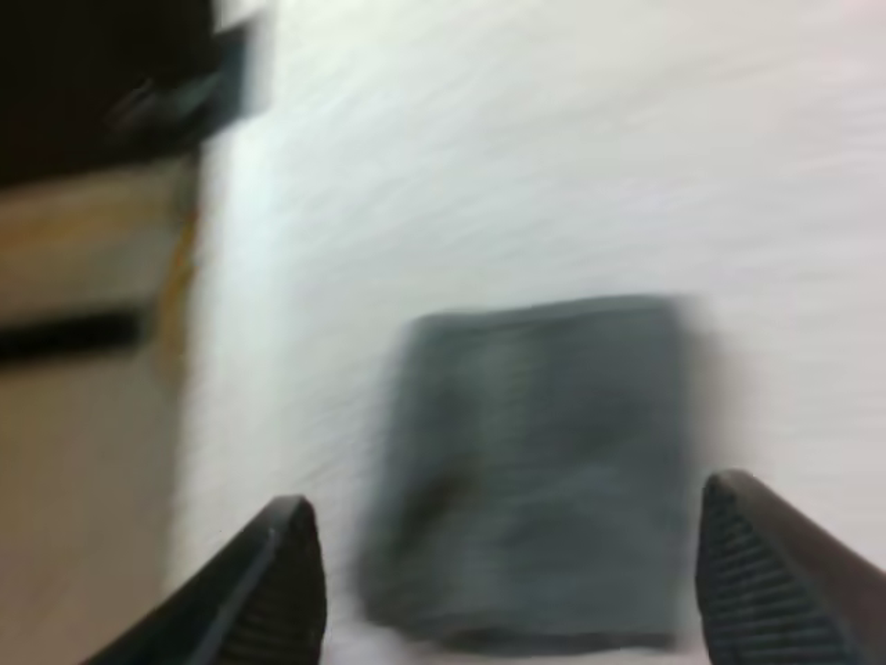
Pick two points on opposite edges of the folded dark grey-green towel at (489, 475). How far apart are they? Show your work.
Actual size ~ 14.2 cm
Edge pixels: (380, 475), (691, 475)
Apparent size = 691 - 380 = 311 px
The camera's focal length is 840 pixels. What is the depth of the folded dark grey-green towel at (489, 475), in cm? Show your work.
Distance from the camera = focal length * actual size / apparent size = 840 * 14.2 / 311 = 38.4 cm
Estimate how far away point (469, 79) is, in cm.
44.7
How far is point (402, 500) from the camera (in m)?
0.391
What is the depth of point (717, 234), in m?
0.392
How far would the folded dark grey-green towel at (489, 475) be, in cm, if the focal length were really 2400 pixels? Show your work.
Distance from the camera = focal length * actual size / apparent size = 2400 * 14.2 / 311 = 109.6 cm
